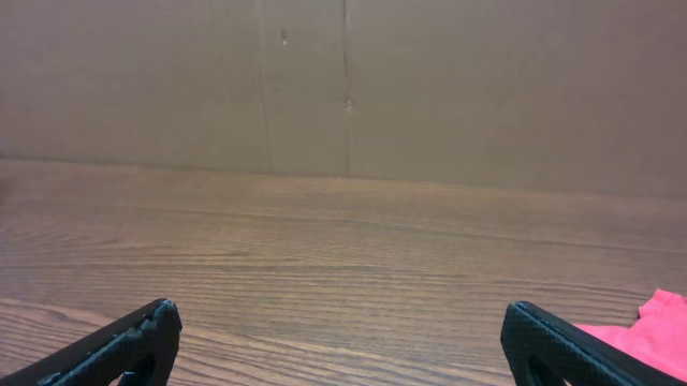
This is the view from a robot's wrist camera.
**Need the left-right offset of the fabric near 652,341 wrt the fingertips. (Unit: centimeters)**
My estimate is 27.1 cm to the right.

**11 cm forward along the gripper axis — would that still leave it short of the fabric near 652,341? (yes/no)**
Yes.

